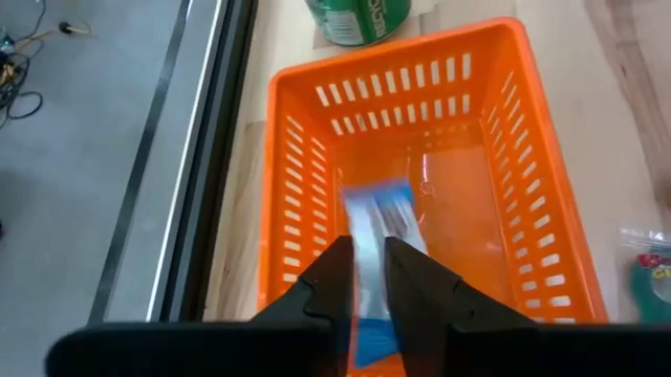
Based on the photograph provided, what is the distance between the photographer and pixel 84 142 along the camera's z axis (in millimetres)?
1583

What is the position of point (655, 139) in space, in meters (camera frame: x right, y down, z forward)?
(0.148, -0.024, 0.157)

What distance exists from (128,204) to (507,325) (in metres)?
1.597

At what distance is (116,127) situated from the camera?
1554mm

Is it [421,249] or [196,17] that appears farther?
[196,17]

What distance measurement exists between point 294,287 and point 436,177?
0.421 ft

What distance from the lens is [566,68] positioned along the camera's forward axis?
0.593 ft

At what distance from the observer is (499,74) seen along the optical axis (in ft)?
0.491

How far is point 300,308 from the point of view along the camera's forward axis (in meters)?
0.061

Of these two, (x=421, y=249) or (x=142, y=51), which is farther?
(x=142, y=51)

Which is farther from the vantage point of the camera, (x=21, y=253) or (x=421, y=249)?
(x=21, y=253)

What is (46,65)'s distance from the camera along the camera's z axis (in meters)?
1.877

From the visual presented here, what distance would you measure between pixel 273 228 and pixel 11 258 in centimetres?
195.3

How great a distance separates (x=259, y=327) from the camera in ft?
0.114

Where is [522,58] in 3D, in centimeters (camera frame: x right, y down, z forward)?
(7.1, -5.1, 12.9)

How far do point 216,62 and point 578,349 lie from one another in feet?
0.831

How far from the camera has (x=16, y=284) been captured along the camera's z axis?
141.2cm
